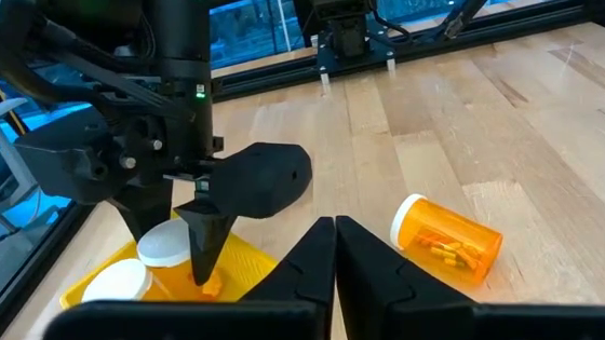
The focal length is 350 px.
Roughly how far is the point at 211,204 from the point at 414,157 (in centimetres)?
23.7

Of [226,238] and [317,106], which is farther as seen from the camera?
[317,106]

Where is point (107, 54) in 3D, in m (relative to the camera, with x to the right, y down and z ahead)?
(-0.096, -0.057, 0.171)

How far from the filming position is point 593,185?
0.950 feet

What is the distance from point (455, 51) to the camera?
1.815ft

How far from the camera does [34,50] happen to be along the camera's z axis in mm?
145

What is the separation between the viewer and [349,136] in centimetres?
43.5

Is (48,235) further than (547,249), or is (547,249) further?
(48,235)

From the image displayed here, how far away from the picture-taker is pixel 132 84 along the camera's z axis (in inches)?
6.86

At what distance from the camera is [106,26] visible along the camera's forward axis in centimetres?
16.9

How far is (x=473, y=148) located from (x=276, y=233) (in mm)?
221

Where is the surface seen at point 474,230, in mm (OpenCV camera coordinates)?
(121, 42, 243)

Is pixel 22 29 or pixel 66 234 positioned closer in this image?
pixel 22 29

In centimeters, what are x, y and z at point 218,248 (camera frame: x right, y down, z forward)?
(-6.0, 5.6, 24.8)

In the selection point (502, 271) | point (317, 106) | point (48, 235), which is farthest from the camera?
point (317, 106)

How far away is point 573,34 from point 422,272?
2.023 feet

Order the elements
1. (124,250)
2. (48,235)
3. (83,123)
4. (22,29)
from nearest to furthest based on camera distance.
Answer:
(22,29) → (83,123) → (124,250) → (48,235)

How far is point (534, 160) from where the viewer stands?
32.8cm

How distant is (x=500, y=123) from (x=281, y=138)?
0.857 feet

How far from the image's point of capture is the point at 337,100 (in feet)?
1.69

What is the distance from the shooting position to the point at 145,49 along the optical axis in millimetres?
195

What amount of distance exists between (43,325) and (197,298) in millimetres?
156

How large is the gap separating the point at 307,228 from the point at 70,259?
263mm
